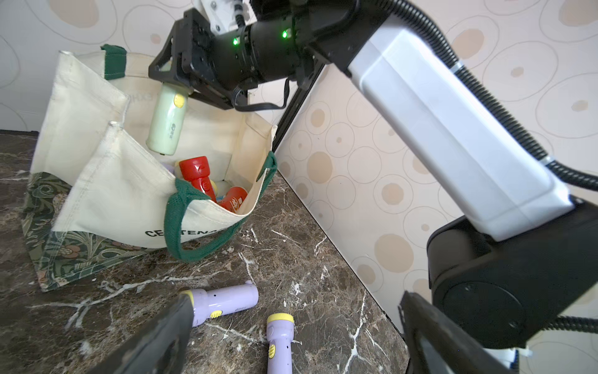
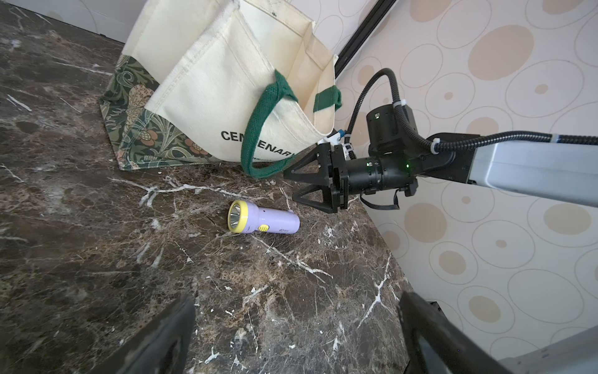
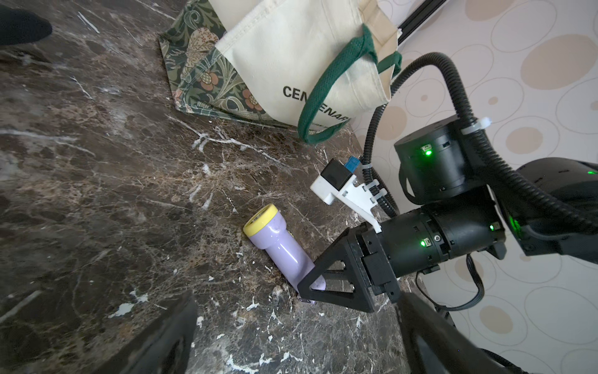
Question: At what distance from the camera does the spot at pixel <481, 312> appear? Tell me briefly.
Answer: Depth: 20.6 inches.

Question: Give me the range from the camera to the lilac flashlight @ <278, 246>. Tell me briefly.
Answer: 9.4 inches, roughly.

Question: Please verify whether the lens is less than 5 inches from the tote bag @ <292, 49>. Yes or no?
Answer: No

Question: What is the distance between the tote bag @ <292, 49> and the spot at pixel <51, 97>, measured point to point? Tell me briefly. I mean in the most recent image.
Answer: About 8.9 inches, straight-line.

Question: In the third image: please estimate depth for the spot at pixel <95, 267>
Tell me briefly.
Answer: The spot at pixel <95, 267> sits about 6.2 inches away.

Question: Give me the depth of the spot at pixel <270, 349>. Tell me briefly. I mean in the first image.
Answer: I'd estimate 12.5 inches.

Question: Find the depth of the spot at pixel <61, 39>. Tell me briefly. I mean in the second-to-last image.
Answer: Estimated at 12.7 inches.

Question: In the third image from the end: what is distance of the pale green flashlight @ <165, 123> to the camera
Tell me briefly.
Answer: 9.5 inches or so.

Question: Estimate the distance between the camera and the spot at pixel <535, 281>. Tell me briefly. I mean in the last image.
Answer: Around 18.3 inches.

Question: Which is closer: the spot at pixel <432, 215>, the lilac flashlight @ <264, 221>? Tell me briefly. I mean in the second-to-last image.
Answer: Pretty sure it's the lilac flashlight @ <264, 221>.

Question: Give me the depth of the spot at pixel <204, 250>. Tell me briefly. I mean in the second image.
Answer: Depth: 11.0 inches.

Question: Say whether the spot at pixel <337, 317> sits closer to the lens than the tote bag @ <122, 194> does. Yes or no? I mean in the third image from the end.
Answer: No

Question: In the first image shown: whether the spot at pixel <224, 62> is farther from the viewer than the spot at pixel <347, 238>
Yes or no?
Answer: No

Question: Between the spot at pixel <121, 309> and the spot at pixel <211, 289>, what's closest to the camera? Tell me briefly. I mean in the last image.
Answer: The spot at pixel <121, 309>.

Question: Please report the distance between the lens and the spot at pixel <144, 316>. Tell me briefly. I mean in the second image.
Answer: It's roughly 8.3 inches from the lens.

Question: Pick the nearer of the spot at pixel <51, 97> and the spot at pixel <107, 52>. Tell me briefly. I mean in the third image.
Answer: Pretty sure it's the spot at pixel <51, 97>.

